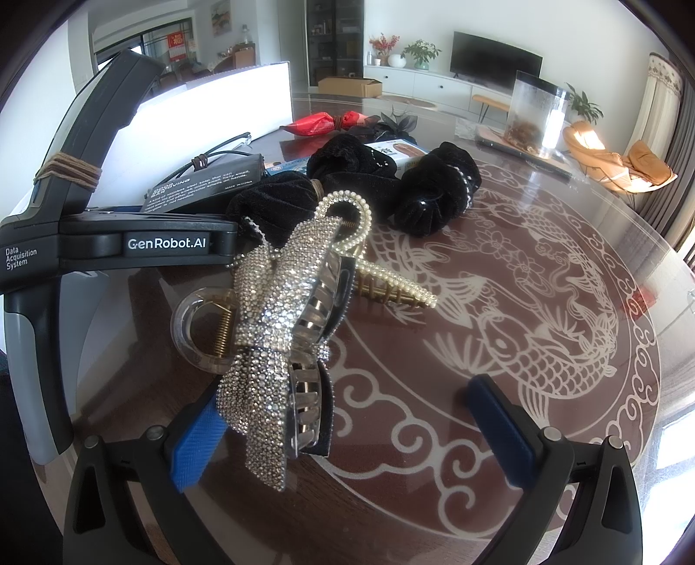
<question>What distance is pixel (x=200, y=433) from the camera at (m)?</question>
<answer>0.070</answer>
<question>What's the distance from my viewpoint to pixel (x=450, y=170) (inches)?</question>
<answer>6.0</answer>
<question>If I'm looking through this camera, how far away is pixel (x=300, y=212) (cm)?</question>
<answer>12.9</answer>
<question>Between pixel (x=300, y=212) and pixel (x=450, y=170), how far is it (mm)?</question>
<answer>100</answer>
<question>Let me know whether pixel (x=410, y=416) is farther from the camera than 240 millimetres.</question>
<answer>no</answer>
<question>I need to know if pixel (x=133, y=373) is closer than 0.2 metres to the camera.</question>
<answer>yes</answer>
